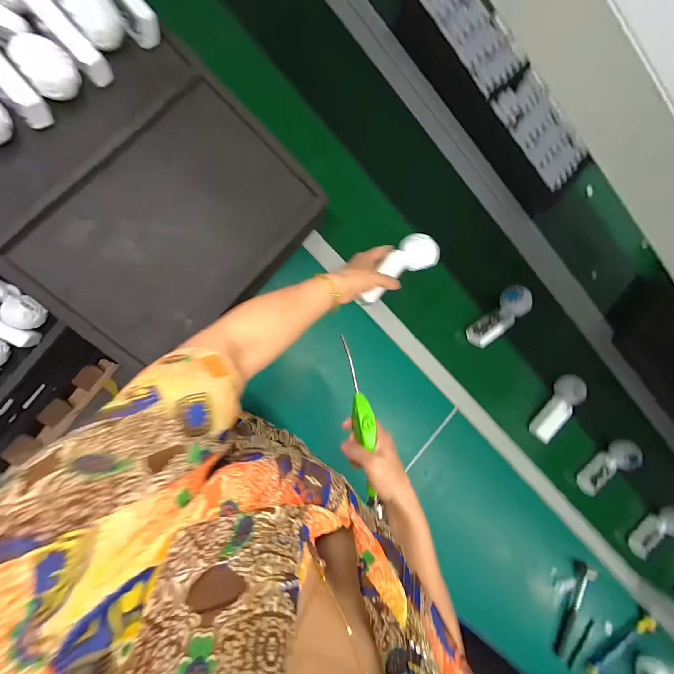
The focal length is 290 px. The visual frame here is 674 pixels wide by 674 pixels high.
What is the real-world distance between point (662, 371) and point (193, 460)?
3.545ft

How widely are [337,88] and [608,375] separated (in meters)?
1.033

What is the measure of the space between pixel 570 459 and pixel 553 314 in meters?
0.406

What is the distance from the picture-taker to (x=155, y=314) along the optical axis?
0.464m

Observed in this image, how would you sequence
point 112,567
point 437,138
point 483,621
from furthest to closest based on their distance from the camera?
point 483,621
point 437,138
point 112,567

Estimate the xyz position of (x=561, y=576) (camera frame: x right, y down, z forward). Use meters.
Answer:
(0.608, 0.648, 0.794)

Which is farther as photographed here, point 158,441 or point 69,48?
point 69,48

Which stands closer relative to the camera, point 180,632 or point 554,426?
point 180,632

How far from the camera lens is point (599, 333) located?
804 millimetres

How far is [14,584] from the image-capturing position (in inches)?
3.79

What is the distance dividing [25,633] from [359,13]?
3.264 ft

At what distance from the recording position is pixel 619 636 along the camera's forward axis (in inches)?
31.83

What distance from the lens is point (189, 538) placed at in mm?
137

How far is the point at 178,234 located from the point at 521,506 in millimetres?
1033

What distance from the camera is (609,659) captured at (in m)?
0.788

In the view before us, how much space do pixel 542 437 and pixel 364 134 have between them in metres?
0.873

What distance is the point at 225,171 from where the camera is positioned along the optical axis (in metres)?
0.503

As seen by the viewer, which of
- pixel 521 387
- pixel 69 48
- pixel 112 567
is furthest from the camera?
pixel 521 387

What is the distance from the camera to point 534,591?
0.813 meters

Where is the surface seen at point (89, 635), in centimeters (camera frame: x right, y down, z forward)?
(-8.6, 10.3, 10.2)

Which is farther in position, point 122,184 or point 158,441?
point 122,184

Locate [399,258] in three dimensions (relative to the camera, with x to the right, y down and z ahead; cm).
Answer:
(10.7, -13.4, 50.1)

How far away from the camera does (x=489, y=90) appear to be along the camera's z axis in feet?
2.186
